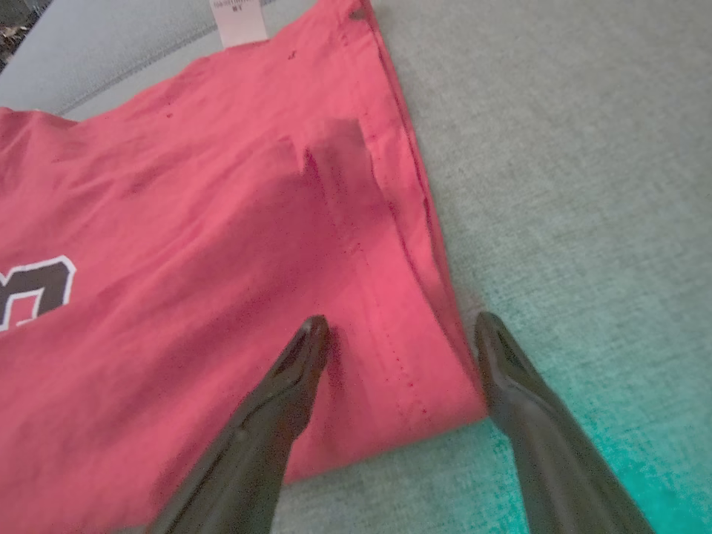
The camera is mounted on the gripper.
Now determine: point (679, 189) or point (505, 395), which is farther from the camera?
point (679, 189)
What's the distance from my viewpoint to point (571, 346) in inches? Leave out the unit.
3.4
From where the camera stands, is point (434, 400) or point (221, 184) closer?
point (434, 400)
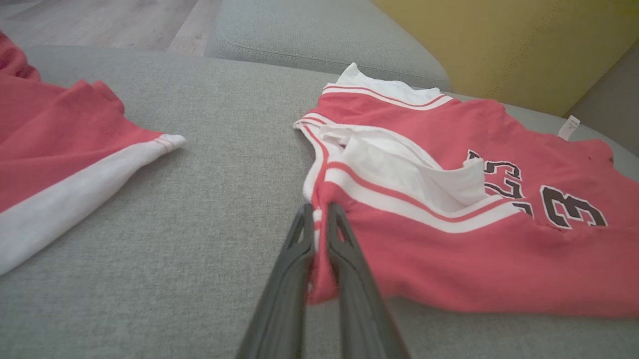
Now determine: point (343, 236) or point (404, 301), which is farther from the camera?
point (404, 301)
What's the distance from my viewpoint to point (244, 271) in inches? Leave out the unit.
5.0
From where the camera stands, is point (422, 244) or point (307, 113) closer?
point (422, 244)
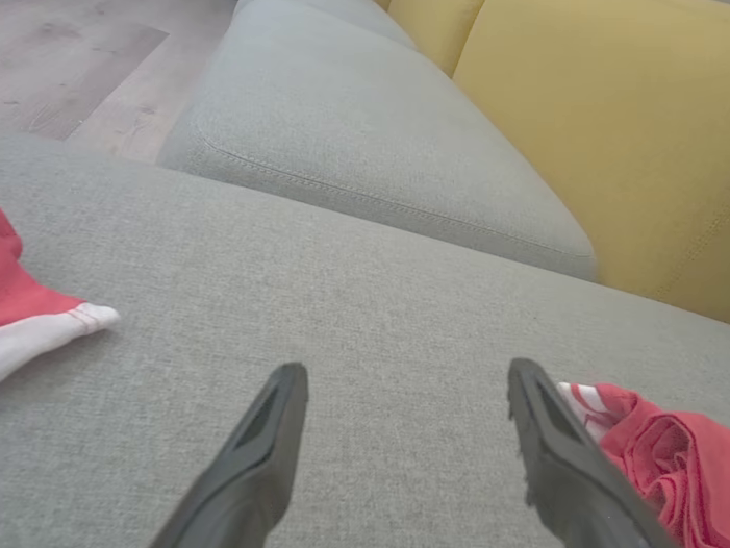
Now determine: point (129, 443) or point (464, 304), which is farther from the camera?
point (464, 304)
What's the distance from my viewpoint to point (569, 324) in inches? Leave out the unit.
14.0
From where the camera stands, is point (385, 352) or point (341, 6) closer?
point (385, 352)
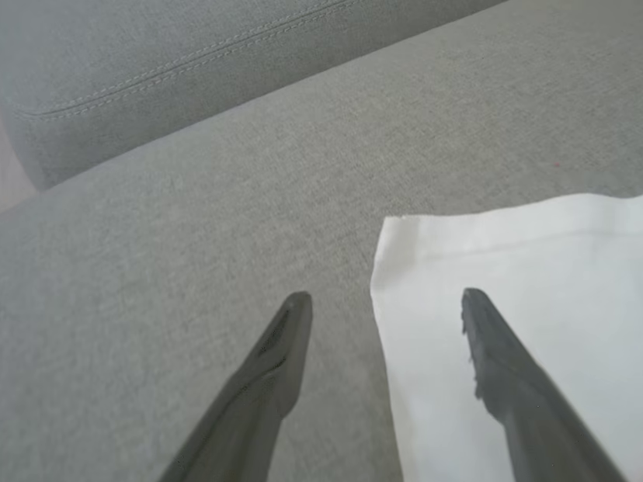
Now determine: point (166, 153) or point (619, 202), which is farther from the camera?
point (166, 153)
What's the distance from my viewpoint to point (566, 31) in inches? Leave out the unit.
8.1
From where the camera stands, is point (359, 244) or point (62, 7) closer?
point (359, 244)
